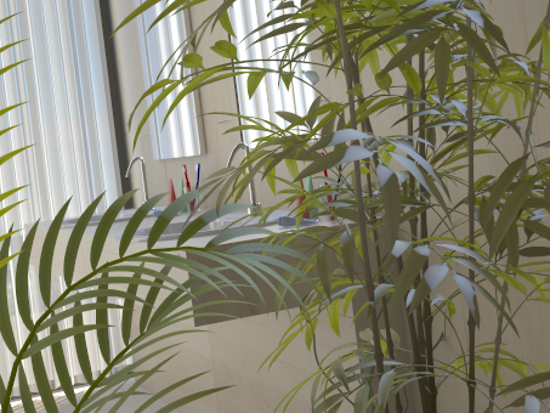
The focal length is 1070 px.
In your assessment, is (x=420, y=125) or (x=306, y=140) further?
(x=420, y=125)

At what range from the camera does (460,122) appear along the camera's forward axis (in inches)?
54.0

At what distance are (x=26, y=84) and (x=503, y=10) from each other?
3.16 metres

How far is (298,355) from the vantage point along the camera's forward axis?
300 centimetres

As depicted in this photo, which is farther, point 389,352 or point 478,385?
point 478,385

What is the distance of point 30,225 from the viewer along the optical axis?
4.54m

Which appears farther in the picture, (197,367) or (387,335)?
(197,367)

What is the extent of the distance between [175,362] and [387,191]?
3236 millimetres

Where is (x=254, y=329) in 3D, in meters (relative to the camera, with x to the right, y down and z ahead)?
(-0.06, 0.37, 3.31)

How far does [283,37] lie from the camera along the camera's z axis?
3142mm

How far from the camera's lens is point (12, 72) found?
187 inches

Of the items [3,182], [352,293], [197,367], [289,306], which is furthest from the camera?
[3,182]

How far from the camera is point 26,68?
4815mm

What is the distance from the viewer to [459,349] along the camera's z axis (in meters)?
2.44

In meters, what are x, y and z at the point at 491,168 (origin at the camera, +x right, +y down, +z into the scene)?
(0.45, -0.08, 2.21)

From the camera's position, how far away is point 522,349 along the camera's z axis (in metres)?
2.20

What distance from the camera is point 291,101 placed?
315 cm

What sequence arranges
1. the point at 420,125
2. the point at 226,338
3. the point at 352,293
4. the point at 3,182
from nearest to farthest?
the point at 420,125 → the point at 352,293 → the point at 226,338 → the point at 3,182

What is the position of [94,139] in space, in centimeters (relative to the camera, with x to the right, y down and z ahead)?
(-82, -31, 489)

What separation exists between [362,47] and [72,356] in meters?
3.53

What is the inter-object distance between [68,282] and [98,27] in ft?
12.4

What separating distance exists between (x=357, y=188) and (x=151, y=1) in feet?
1.12

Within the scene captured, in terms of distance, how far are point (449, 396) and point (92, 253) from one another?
4.75 feet
